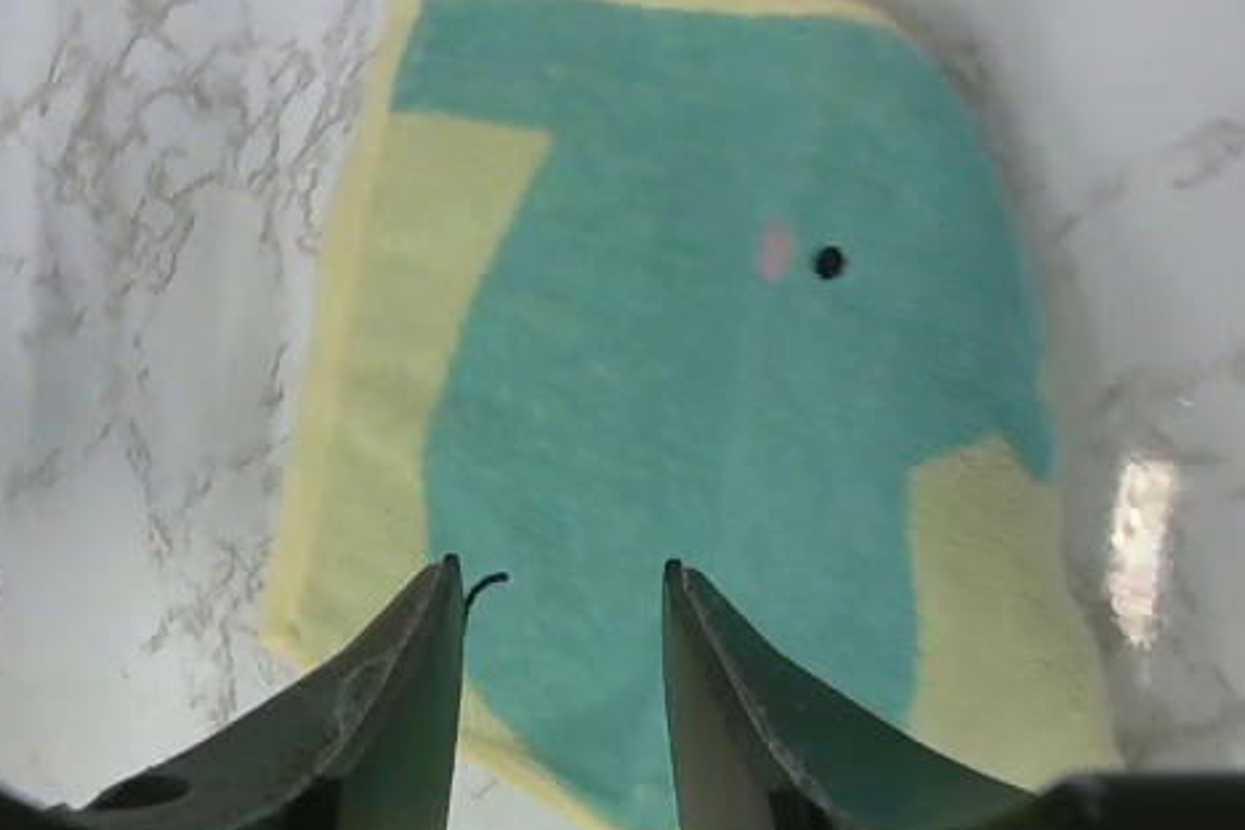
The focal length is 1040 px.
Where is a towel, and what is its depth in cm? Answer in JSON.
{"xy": [674, 291], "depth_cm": 30.4}
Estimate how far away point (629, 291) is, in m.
0.31
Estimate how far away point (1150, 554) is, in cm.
26.1
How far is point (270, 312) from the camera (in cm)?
36.4
